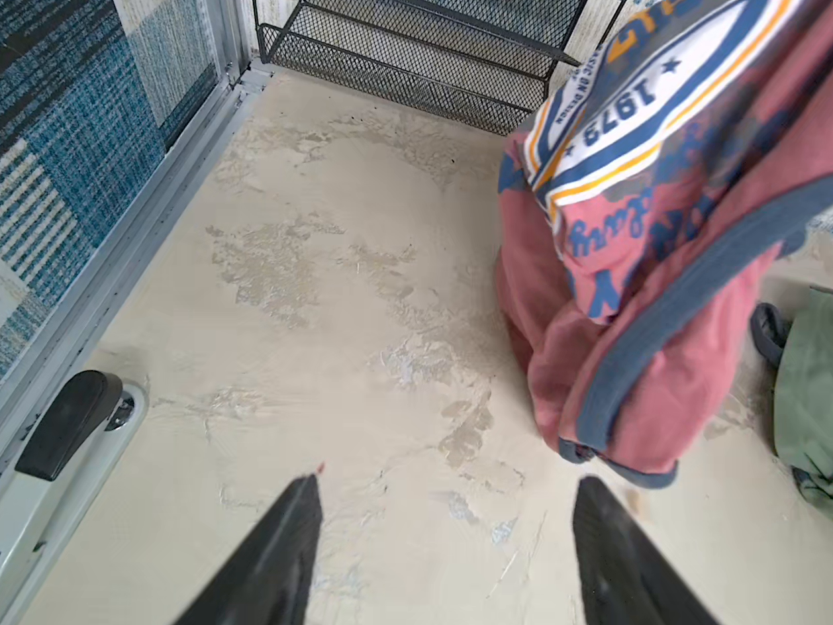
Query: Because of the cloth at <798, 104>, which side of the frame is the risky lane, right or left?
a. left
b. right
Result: b. right
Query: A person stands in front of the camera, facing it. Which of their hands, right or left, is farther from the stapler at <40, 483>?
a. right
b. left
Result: b. left
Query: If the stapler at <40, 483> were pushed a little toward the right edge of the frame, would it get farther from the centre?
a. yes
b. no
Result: b. no
